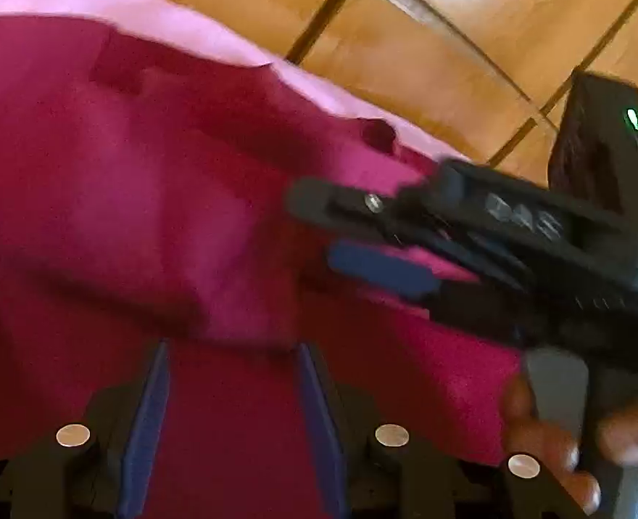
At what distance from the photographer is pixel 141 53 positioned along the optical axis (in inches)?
9.94

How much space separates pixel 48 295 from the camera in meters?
0.143

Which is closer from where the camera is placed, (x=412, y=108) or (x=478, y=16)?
(x=478, y=16)

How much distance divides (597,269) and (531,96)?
2.025 feet

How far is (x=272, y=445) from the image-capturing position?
166 millimetres

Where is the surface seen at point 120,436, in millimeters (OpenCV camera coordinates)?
(-36, 34, 74)

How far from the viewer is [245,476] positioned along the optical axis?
15.1 centimetres

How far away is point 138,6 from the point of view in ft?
1.051

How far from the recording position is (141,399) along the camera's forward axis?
0.085 meters

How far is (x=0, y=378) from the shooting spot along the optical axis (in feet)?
0.372

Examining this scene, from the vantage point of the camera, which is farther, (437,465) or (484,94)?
(484,94)

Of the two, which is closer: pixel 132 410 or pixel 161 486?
pixel 132 410

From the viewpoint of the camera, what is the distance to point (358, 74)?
561mm

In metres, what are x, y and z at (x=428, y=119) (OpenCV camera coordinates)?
(0.170, -0.206, 0.637)

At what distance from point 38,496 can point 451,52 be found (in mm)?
633

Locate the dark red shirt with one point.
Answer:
[61, 193]

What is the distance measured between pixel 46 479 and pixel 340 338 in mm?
176
